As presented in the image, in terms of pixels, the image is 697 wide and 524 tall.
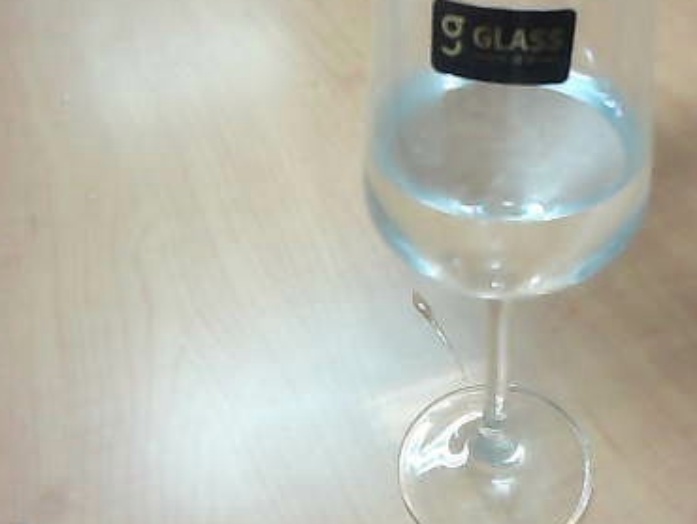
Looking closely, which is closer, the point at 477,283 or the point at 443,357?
the point at 477,283

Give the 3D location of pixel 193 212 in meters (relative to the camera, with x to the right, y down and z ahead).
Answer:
(-0.081, -0.027, 0.462)

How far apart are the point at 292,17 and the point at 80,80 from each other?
0.485ft

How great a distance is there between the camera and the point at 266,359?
15.09 inches

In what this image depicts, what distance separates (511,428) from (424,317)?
2.91 inches

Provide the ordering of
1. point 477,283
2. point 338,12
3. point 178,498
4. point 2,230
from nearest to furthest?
point 477,283 < point 178,498 < point 2,230 < point 338,12

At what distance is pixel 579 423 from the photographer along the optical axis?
0.340m

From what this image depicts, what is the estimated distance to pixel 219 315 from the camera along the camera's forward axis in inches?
15.96

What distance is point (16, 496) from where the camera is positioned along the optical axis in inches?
13.66

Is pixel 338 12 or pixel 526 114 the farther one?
pixel 338 12

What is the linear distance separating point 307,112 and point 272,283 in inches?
5.71

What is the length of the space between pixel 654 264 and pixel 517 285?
21.5 cm

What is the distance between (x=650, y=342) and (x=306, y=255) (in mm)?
170

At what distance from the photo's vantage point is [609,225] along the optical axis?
7.98 inches

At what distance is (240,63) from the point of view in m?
0.567

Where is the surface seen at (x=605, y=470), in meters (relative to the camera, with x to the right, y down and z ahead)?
(0.099, 0.080, 0.324)

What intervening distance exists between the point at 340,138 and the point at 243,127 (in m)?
0.059

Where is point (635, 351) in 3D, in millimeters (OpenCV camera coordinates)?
(125, 39, 363)

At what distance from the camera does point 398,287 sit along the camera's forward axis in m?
0.406

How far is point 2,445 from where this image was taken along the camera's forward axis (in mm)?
365

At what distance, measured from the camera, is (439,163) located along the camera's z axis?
0.195m

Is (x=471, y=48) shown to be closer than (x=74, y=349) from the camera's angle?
Yes

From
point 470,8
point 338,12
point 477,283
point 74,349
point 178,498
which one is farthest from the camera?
point 338,12
